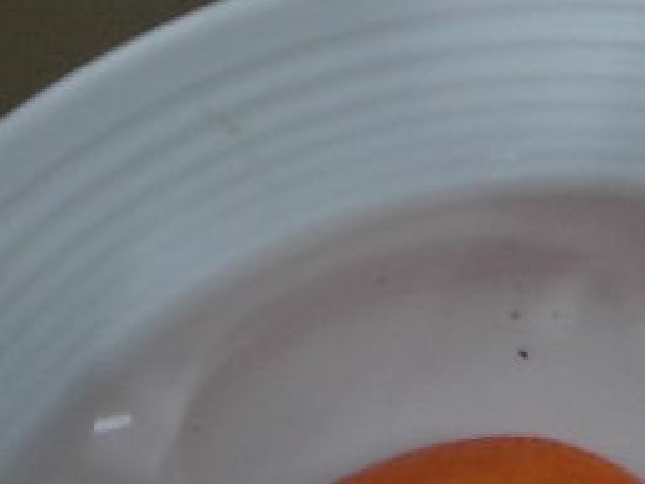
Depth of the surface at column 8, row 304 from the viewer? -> 0.140 meters.
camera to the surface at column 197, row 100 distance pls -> 0.131 meters.
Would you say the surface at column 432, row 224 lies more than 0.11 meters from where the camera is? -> Yes.
